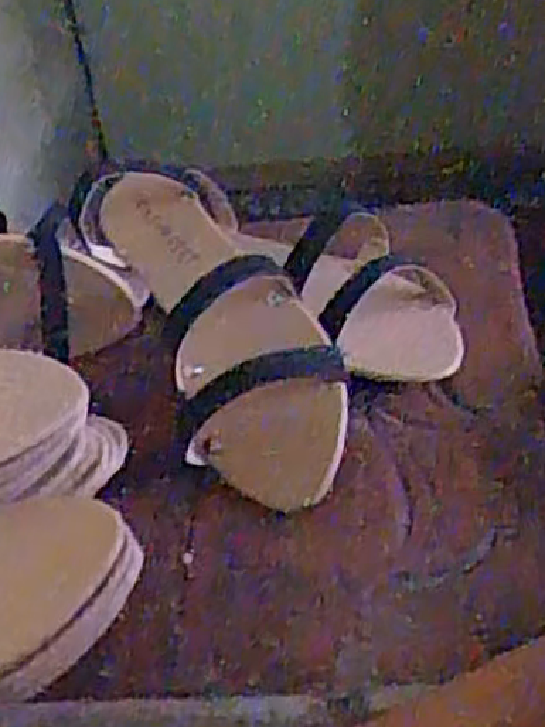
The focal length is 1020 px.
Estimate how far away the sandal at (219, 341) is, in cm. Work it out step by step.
Endpoints: (150, 169), (307, 508)
True size ≈ 19.1 cm
Size in pixels = sqrt((307 - 150)^2 + (508 - 169)^2) = 374 px
Depth = focal length * true size / size in pixels = 1020 * 19.1 / 374 = 52.1 cm
